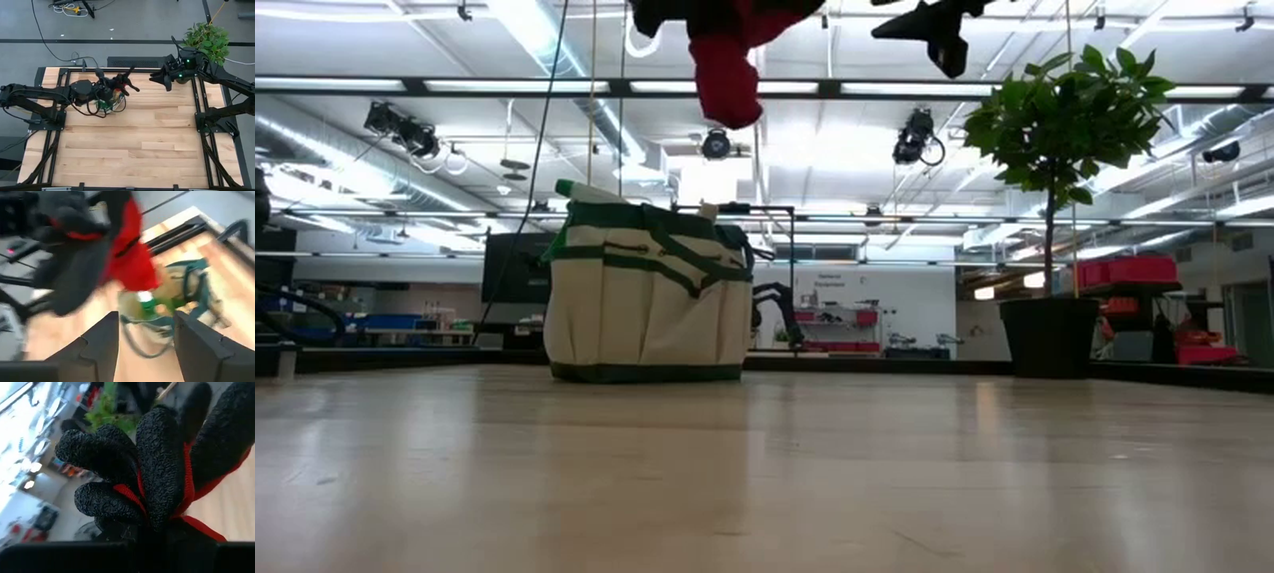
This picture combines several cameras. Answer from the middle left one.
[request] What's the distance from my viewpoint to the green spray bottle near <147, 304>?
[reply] 42.6 centimeters
